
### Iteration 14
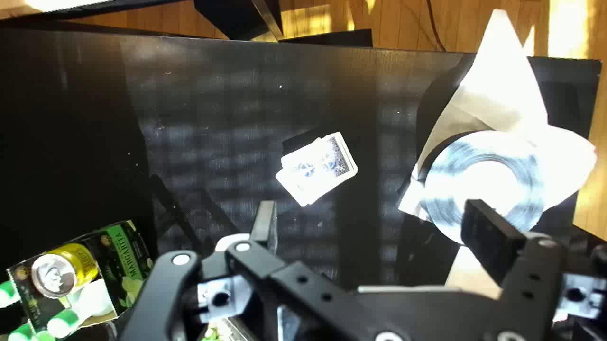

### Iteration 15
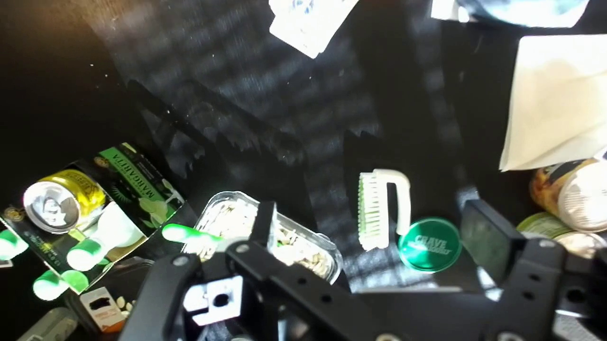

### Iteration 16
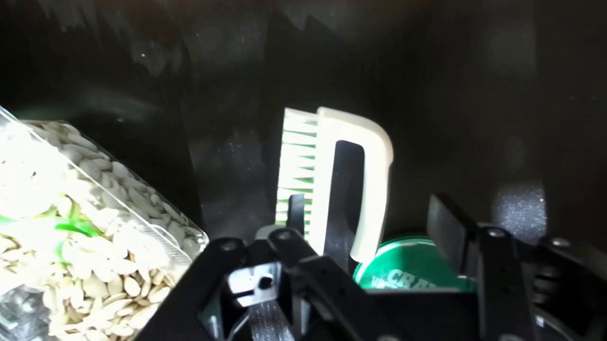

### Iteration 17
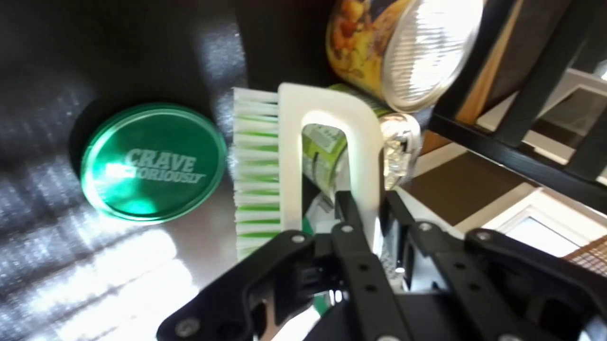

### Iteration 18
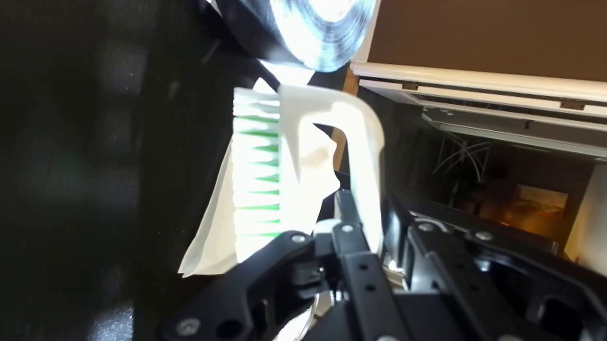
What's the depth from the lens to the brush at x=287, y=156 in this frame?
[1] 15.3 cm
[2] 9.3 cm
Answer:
1
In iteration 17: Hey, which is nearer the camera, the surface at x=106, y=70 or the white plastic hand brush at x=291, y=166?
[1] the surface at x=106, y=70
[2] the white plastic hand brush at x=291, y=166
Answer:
2
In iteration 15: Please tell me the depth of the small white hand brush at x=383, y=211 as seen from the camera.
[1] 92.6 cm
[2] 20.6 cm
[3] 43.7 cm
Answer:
3
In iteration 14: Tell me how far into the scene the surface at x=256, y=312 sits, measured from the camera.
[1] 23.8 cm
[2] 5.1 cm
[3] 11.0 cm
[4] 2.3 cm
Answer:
3
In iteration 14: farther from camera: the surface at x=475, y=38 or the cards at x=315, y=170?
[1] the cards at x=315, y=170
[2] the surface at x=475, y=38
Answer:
2
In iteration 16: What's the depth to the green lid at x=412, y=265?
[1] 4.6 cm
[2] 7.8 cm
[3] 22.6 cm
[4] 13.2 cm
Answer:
3
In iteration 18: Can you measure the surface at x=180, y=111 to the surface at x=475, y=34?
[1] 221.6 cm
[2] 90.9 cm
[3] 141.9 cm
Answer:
3
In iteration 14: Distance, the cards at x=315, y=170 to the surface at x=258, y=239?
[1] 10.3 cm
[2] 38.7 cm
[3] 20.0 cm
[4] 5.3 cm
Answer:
2
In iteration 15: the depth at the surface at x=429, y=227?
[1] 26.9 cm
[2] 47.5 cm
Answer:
2
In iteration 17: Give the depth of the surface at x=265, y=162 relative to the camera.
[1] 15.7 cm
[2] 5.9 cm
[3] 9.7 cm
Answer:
1
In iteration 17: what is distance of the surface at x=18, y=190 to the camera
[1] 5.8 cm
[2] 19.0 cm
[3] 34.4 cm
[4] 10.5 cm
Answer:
2
